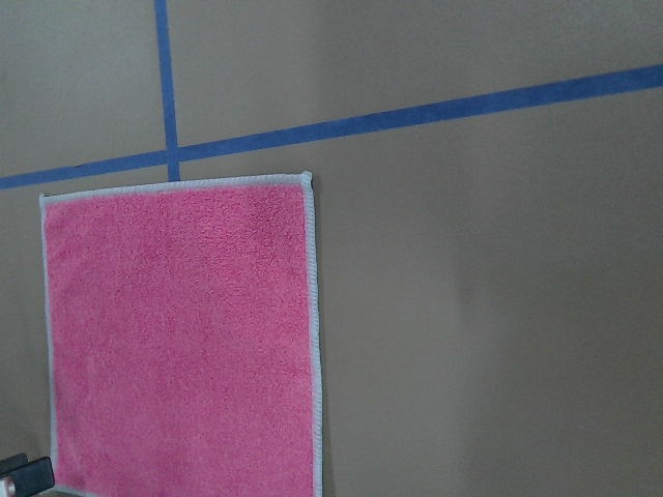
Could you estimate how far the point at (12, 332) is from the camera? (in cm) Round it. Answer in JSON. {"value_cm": 41}
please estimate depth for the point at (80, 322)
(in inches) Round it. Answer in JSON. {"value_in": 15}
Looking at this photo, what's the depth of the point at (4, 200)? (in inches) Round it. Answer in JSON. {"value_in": 16}
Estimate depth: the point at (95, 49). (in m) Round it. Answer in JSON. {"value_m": 0.36}
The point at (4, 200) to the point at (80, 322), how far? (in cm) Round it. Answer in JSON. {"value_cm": 13}
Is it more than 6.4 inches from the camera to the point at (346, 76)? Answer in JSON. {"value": true}
